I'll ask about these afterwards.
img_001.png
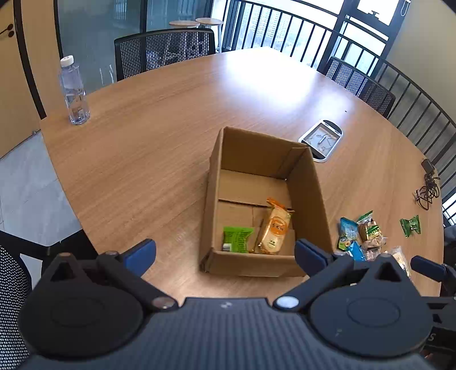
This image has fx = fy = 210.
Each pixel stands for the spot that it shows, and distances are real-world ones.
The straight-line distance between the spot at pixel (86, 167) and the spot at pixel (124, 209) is 0.135 meters.
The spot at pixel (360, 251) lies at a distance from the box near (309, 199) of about 0.157 meters.
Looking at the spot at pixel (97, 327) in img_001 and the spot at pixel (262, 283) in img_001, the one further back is the spot at pixel (262, 283) in img_001.
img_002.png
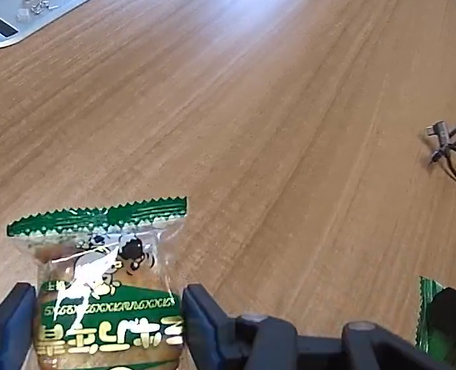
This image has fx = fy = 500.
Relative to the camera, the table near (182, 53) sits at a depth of 0.397 meters.
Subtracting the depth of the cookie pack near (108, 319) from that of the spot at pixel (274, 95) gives 0.275 meters.
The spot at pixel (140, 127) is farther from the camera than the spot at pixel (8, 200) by 0.068 meters.
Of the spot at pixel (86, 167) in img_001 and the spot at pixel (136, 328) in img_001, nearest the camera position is the spot at pixel (136, 328) in img_001.
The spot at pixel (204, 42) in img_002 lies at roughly 0.415 meters from the camera.
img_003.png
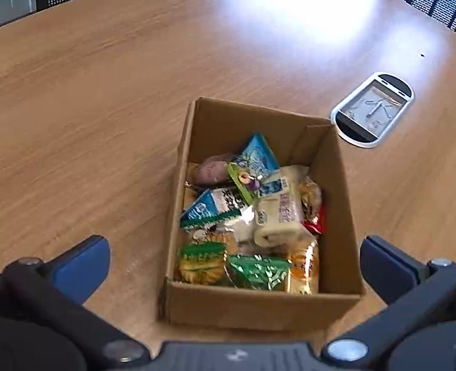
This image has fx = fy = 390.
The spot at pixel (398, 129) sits 0.569 meters from the camera.
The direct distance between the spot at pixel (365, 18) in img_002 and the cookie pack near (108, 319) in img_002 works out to 0.522 meters.
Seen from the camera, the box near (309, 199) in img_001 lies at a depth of 0.313 meters.
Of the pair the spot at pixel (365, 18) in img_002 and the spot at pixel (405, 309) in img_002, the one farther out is the spot at pixel (365, 18) in img_002.
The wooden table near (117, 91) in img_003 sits 0.514 meters from the camera.
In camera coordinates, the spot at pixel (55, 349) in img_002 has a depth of 0.125 meters.
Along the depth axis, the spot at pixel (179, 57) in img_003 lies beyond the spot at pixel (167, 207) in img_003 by 0.173 meters.
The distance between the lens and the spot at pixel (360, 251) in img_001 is 0.328 meters.
